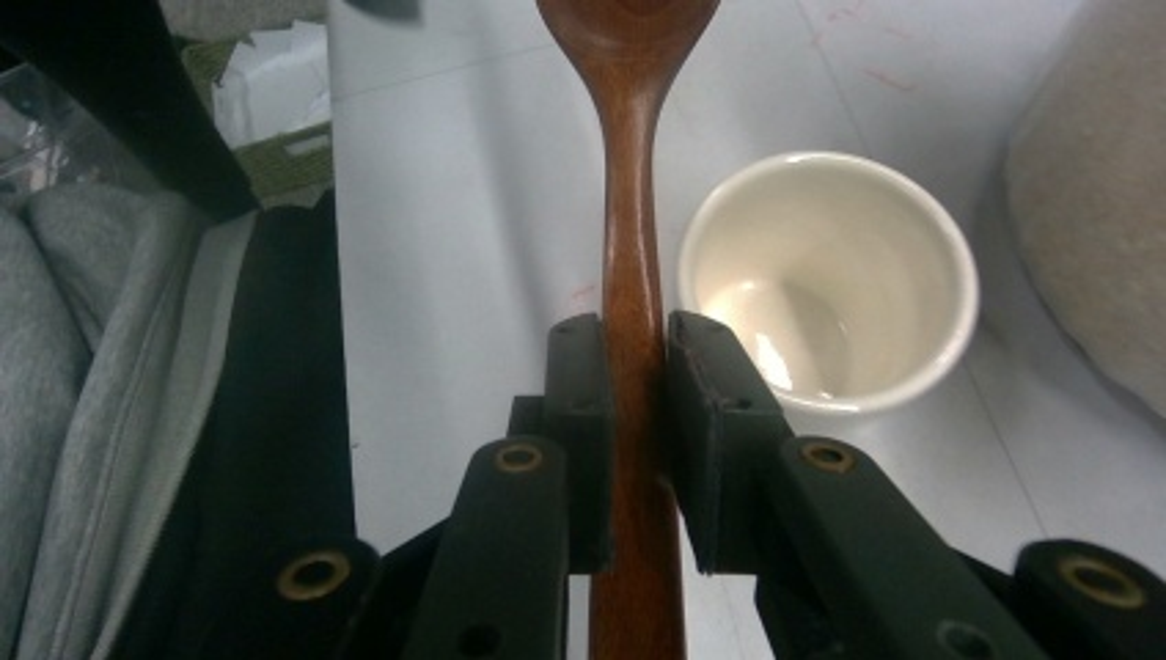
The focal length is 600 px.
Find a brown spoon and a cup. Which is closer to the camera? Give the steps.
Brown spoon: at (625, 39), depth ≈ 9.8 cm
Cup: at (829, 265), depth ≈ 16.9 cm
Compare the depths: 9.8 < 16.9
Answer: brown spoon
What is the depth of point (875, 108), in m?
0.223
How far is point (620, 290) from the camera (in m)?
0.097
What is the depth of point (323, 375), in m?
0.281
